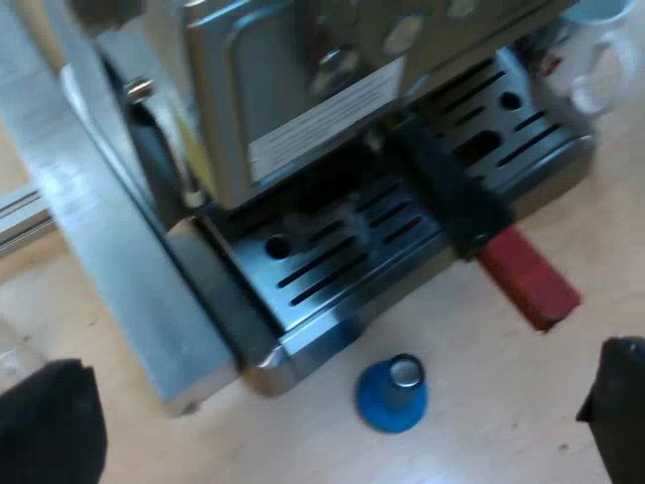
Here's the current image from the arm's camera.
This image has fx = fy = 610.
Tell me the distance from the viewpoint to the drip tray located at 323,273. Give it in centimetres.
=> 42.0 centimetres
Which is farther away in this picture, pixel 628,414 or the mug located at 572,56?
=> the mug located at 572,56
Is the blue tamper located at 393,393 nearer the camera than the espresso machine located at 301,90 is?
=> no
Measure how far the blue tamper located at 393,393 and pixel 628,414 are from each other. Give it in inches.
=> 11.2 inches
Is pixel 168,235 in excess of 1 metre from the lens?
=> no
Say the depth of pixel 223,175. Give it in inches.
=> 8.8 inches
